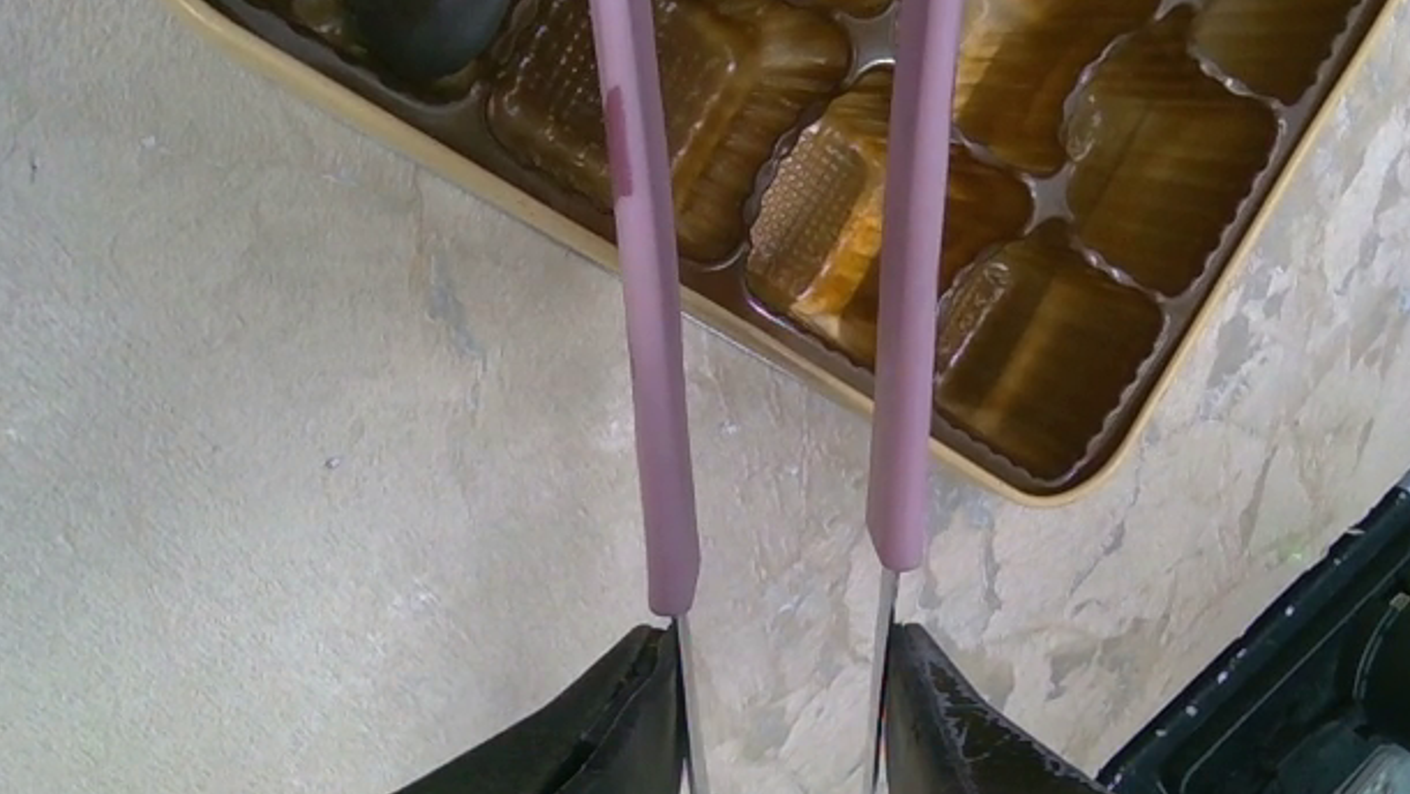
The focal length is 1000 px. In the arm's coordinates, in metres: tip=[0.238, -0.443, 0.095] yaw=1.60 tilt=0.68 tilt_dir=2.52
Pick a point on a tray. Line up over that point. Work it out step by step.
Tray: at (1164, 28)
Where the gripper would land: (637, 492)
Offset right in the picture ≈ 0.084 m
Offset up in the picture ≈ 0.093 m
Picture right, in the arm's axes = (cos(yaw), sin(yaw)) = (cos(1.60), sin(1.60)) = (-0.029, 1.000)
Picture up, in the arm's axes = (-sin(yaw), cos(yaw)) = (-1.000, -0.029)
Move = offset right × picture right + offset up × picture up = 0.084 × (-0.029, 1.000) + 0.093 × (-1.000, -0.029) = (-0.095, 0.081) m
Goal = tip + move = (0.238, -0.443) + (-0.095, 0.081) = (0.143, -0.362) m
Distance to move = √((-0.095)² + 0.081²) = 0.125 m
Lined up already (within 0.02 m)? 0.125 ≥ 0.02, so no
